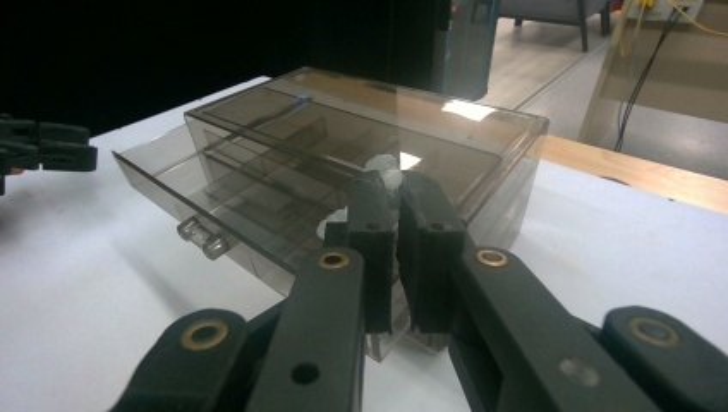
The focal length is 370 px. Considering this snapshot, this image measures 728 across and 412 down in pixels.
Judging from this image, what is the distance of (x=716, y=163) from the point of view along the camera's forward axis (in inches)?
62.97

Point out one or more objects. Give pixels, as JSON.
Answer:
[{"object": "organizer box", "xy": [344, 162]}]

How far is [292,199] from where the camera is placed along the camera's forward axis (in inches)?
10.08

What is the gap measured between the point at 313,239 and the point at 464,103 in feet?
0.479

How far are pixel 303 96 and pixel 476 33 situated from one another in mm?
1688

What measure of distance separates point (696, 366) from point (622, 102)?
5.273ft

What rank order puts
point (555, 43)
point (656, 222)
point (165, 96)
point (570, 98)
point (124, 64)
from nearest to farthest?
1. point (656, 222)
2. point (124, 64)
3. point (165, 96)
4. point (570, 98)
5. point (555, 43)

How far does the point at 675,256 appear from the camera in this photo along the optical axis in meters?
0.287

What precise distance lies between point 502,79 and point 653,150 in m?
1.045

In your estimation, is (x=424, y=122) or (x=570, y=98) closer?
(x=424, y=122)

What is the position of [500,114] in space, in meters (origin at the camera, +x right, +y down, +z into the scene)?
(0.094, -0.062, 0.254)

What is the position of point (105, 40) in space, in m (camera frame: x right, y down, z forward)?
(-0.617, -0.396, 0.886)

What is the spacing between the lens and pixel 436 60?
4.984 feet

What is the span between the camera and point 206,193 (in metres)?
0.293

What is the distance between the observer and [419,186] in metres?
0.100

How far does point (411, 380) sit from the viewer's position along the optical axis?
0.220 m

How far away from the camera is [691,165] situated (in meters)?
1.583

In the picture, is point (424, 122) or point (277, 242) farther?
point (424, 122)
